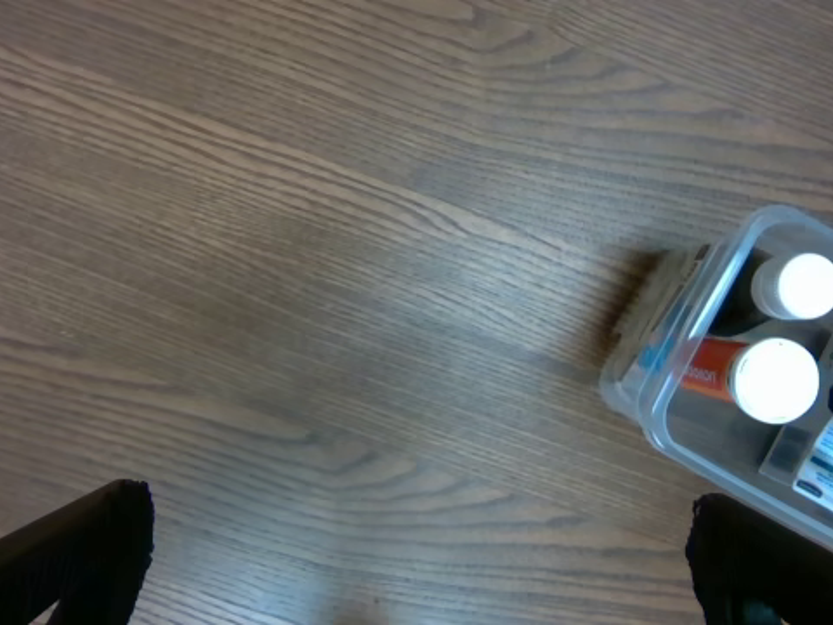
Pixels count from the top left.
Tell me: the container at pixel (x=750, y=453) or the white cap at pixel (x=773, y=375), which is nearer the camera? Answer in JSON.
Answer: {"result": "white cap"}
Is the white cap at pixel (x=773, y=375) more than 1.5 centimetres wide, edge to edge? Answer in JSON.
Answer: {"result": true}
